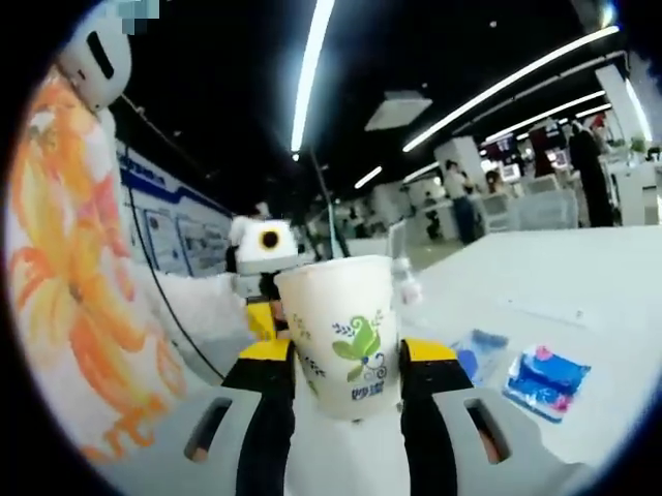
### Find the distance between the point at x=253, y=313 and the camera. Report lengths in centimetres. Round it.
16 centimetres

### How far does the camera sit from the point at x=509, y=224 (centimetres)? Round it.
94 centimetres

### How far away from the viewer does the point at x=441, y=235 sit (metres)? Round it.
4.29 metres

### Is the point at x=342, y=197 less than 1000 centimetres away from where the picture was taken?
yep

